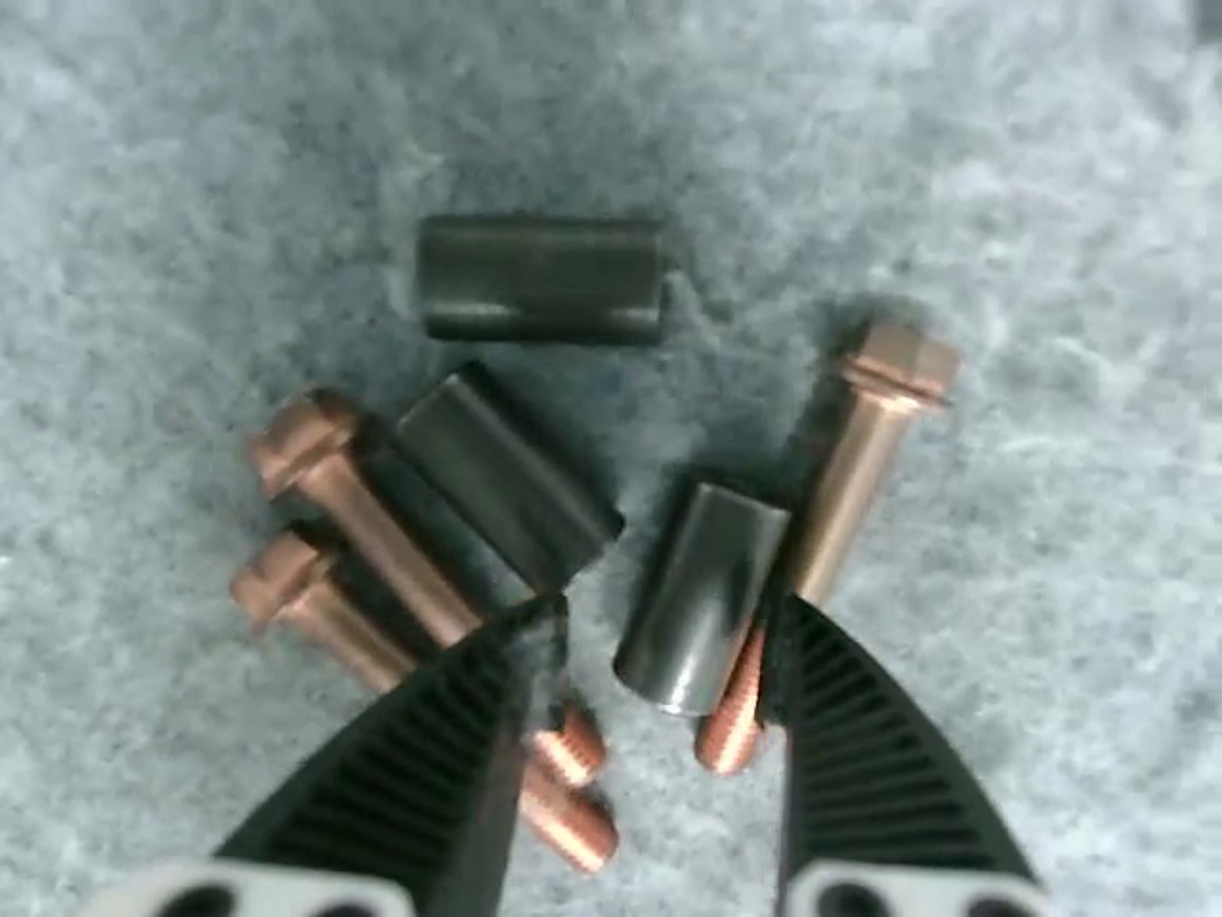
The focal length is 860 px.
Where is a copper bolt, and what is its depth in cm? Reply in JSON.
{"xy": [287, 583], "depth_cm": 12.7}
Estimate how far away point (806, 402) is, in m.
0.132
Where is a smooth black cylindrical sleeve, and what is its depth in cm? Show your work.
Pixel: (499, 277)
Opposite edges: (416, 275), (662, 283)
Apparent size = sqrt((662 - 416)^2 + (283 - 275)^2) = 246 px
Actual size: about 3.4 cm
Distance from the camera = focal length * actual size / apparent size = 860 * 3.4 / 246 = 11.9 cm
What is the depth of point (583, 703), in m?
0.142
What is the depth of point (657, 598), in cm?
12.8
